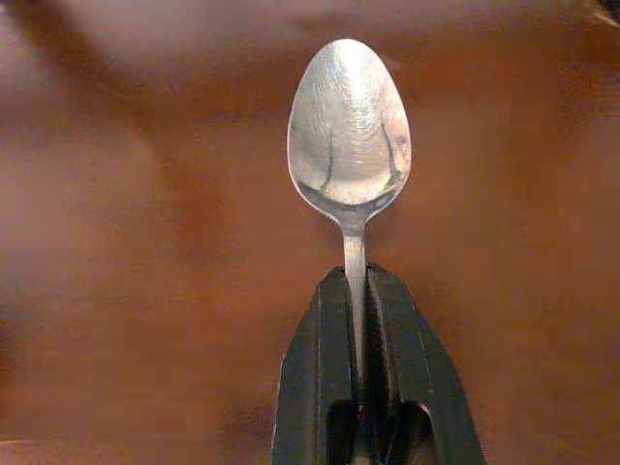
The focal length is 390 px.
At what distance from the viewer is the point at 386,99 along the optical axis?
0.129m

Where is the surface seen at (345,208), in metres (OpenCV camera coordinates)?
(0.011, -0.006, 0.121)

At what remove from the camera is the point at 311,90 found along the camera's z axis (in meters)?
0.130

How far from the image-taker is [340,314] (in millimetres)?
82

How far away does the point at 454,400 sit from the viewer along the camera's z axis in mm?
65

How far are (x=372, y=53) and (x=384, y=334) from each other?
98 millimetres

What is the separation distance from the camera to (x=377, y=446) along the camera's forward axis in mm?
77

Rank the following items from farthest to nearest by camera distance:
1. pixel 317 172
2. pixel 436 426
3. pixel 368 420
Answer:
1. pixel 317 172
2. pixel 368 420
3. pixel 436 426

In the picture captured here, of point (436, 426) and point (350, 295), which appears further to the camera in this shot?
point (350, 295)

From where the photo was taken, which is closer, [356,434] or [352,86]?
[356,434]

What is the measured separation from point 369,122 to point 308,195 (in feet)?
0.101

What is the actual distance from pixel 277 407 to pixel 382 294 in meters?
0.034

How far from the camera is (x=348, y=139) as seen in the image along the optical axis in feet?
0.412

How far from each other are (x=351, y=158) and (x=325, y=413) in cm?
8.2

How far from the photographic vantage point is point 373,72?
13.0 cm

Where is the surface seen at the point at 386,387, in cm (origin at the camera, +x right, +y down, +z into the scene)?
(1.5, 3.1, 7.6)

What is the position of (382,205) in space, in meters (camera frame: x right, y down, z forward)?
(0.022, -0.007, 0.122)

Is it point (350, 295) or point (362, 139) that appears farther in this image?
point (362, 139)

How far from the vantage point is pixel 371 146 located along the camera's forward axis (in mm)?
125

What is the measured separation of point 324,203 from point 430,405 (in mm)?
72

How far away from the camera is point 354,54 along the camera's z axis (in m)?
0.130

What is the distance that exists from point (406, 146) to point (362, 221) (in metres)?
0.030

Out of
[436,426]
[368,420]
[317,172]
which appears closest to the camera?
[436,426]
